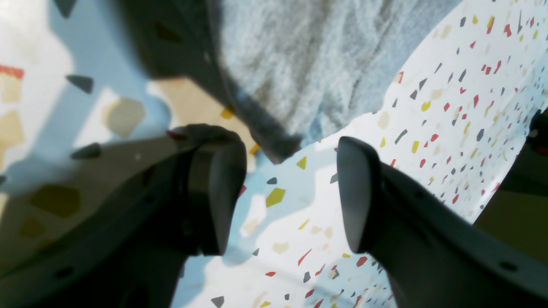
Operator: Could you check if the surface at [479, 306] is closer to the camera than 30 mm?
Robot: no
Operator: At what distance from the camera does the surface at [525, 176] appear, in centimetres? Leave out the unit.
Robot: 150.9
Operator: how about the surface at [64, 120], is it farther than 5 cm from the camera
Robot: yes
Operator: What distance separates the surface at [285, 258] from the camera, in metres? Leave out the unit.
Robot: 0.175
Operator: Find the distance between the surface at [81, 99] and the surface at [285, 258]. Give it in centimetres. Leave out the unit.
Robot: 14.1
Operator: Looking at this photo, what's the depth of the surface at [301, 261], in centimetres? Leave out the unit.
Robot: 18.7
